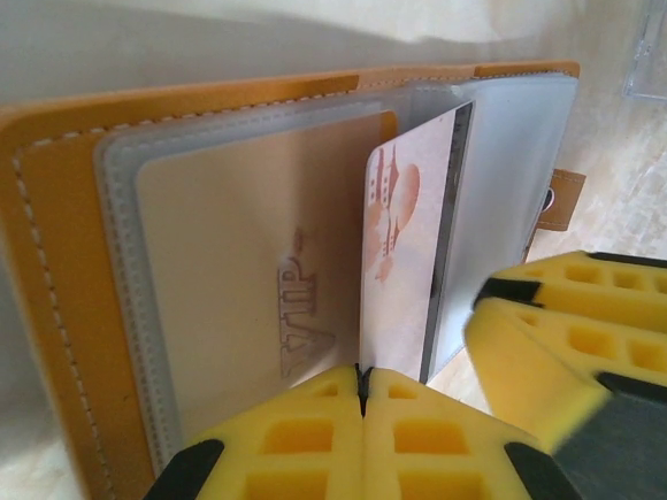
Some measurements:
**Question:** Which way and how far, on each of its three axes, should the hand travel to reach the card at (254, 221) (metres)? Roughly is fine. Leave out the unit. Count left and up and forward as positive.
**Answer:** (0.02, 0.04, 0.00)

